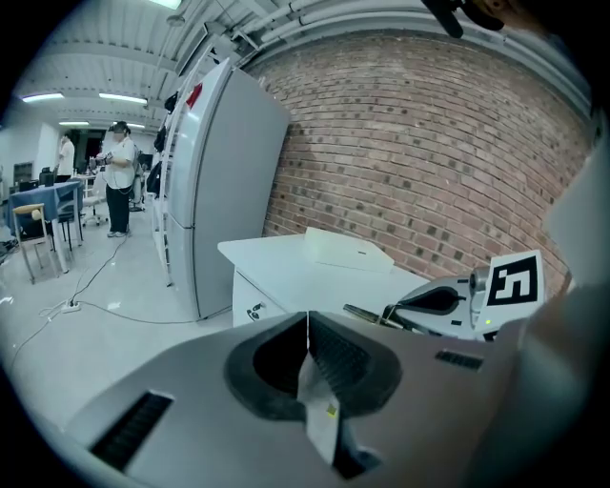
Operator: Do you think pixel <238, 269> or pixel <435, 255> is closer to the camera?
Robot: Pixel <238, 269>
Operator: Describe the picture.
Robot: A fisheye view past a gripper shows a white cabinet by a wall, a tall fridge, a second gripper with a black-and-white marker, and people near a table in the background.
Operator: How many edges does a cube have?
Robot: Twelve edges
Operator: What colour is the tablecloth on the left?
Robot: The tablecloth is blue.
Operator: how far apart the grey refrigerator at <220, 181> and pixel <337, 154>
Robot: About 66.5 cm
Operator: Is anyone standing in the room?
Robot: Yes, there are people standing in the background on the left.
